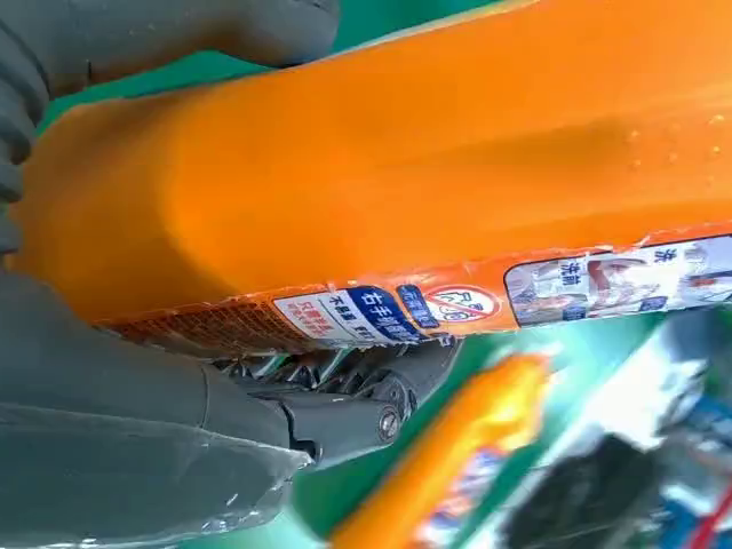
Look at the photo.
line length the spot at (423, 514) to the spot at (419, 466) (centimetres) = 4.0
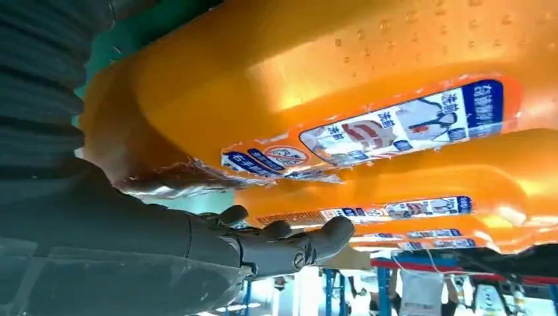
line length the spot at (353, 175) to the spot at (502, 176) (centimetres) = 8.4
